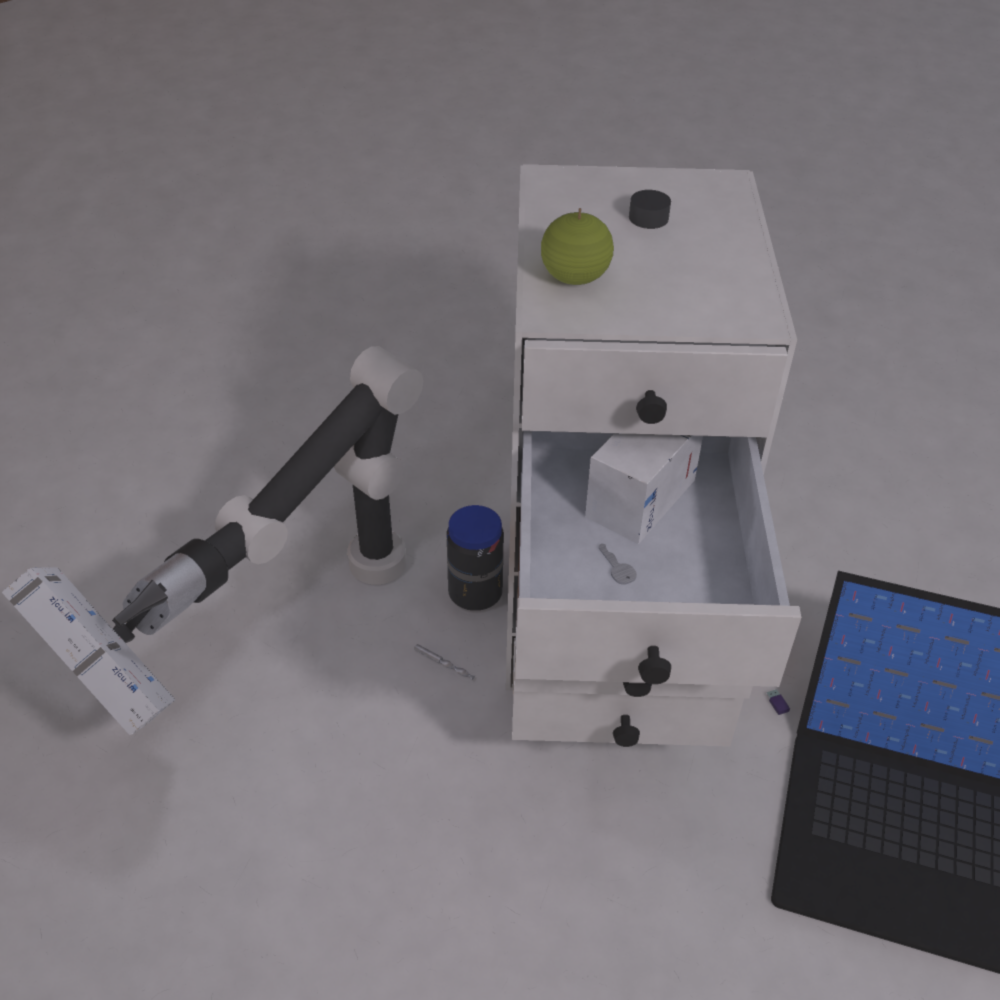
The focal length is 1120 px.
Query: please estimate depth for the key at (619, 568)
Report lengths in metres. Just the number.
Result: 1.1
Query: Which is further off, the spot at (895, 651) or the box at (639, 480)?
Result: spot at (895, 651)
Query: Which of these is closer to the viewer: the spot at (675, 995) or the spot at (215, 498)?
Result: spot at (675, 995)
Query: Which lies at the greater depth: the spot at (613, 328) or the spot at (506, 447)?
Result: spot at (506, 447)
Query: please estimate depth for the spot at (861, 565)
Report lengths in metres. Just the number.
Result: 1.5
Query: Please report the distance between the lens and the spot at (971, 597). Report lengths in metres. Just the number.
Result: 1.5
Query: In the actual world, the box at (639, 480) is how far from the spot at (675, 995) in metres? Just the number.
Result: 0.5
Query: Find the distance between the key at (619, 568) and the spot at (613, 328). Report lengths in metres. Just the number.
Result: 0.2
